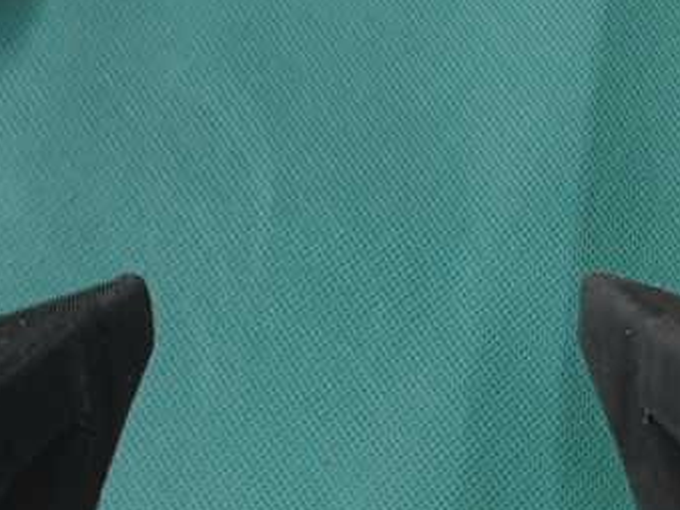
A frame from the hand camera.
depth order the spot at <143, 336> vs the spot at <402, 472> - farther = spot at <402, 472>
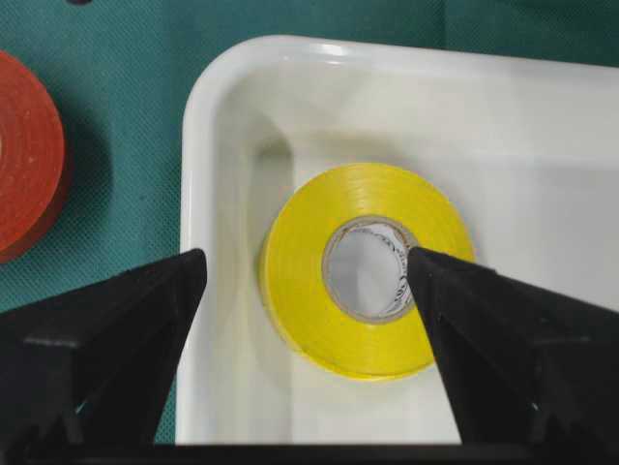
depth order the spot at <523, 96> vs the spot at <81, 315> - farther = spot at <523, 96>
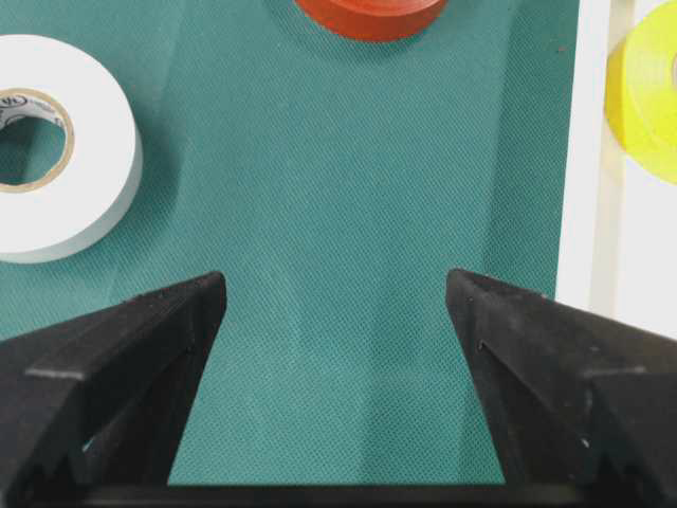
depth order the spot at <673, 194> vs the spot at <577, 140> - farther = spot at <673, 194>
